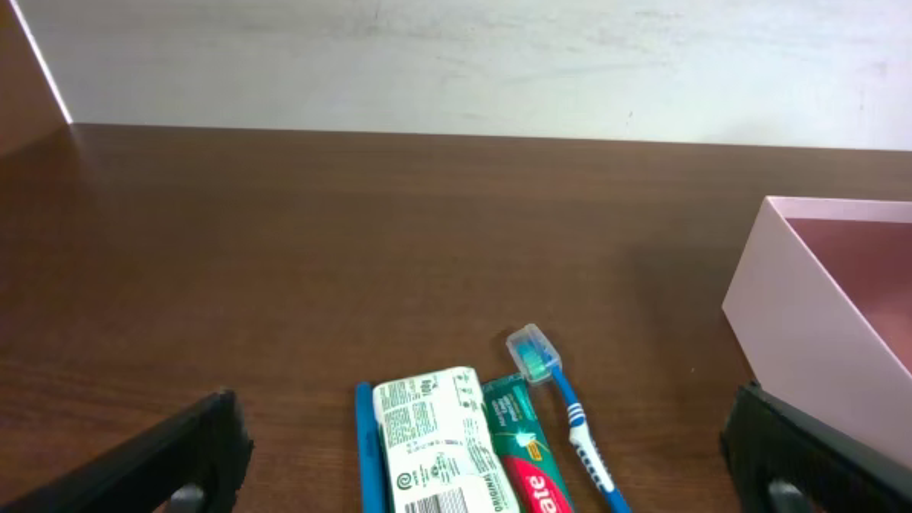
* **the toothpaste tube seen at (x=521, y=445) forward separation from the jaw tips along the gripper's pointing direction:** 10.7 cm
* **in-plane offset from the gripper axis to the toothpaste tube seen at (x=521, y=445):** 1.6 cm right, 13.0 cm down
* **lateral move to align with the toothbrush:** 2.8 cm right
